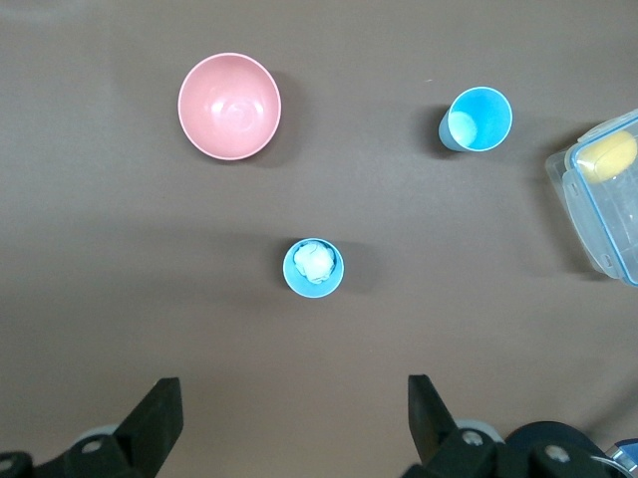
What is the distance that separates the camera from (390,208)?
1.816ft

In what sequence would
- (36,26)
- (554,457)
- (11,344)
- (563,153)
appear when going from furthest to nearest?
(11,344) > (36,26) > (563,153) > (554,457)

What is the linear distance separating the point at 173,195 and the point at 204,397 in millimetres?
313

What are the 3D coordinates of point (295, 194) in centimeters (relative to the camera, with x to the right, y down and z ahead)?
(-3.7, -6.6, 55.6)

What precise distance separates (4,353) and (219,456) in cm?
37.2

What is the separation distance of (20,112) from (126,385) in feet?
1.43

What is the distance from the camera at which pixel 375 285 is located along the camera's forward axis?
56.6 centimetres

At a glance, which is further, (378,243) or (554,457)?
(378,243)

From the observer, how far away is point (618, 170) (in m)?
0.47

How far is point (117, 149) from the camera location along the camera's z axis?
55.7cm

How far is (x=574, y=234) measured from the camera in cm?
54.8

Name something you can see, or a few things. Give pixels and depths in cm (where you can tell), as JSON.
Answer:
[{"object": "clear container", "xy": [598, 213]}, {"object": "pink bowl", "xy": [229, 106], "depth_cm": 53.0}]

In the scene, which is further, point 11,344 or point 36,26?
point 11,344

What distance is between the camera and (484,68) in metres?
0.53

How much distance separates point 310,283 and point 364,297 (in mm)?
87

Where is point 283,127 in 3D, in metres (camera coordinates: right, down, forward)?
(-0.054, -0.160, 0.546)

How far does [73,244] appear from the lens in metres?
0.57

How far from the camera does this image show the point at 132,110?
55.0cm
